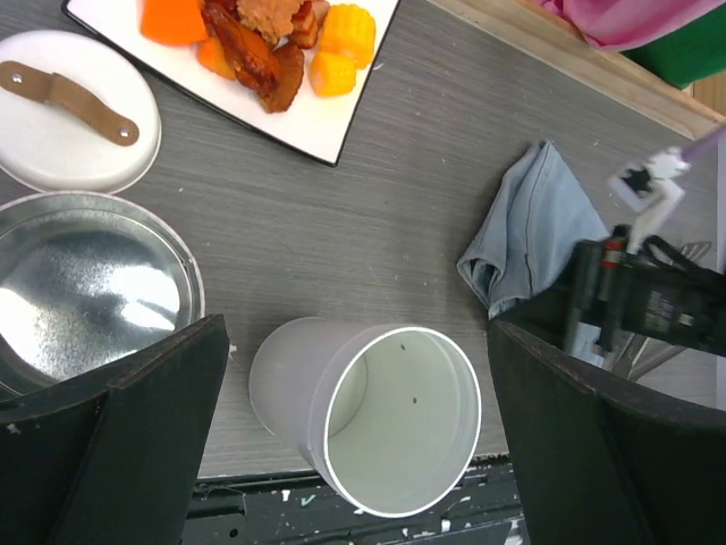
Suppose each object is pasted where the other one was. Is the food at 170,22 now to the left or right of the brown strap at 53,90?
Left.
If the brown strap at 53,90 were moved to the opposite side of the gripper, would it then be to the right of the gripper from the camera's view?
Yes.
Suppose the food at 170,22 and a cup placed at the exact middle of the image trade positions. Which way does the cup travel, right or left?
Left.
